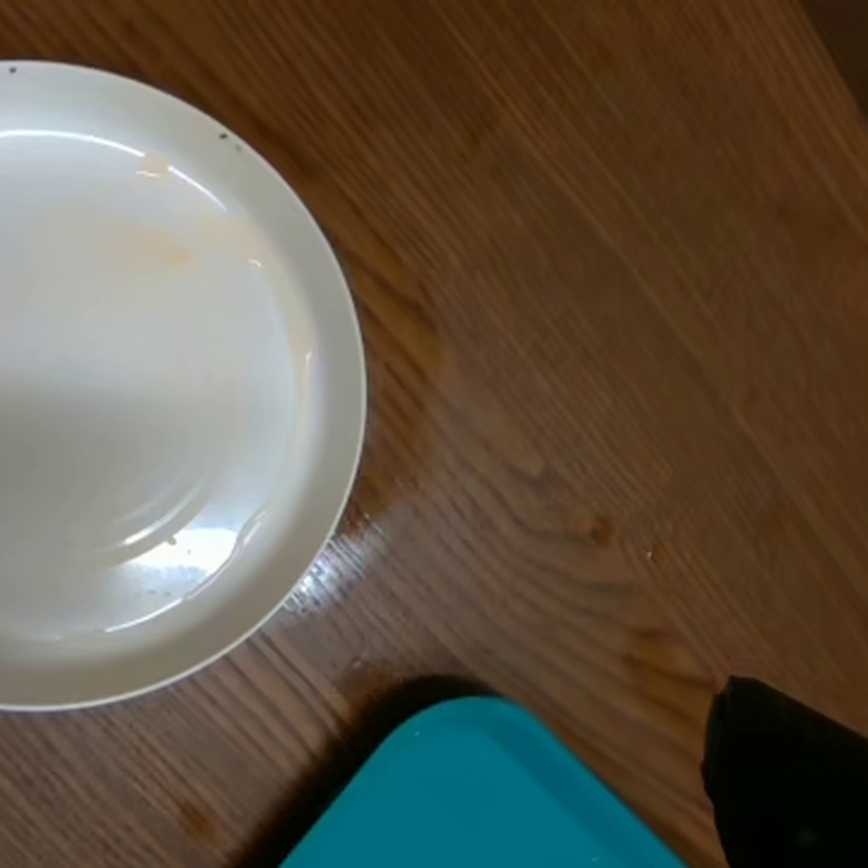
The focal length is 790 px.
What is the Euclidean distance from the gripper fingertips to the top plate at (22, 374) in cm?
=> Approximately 18.4 cm.
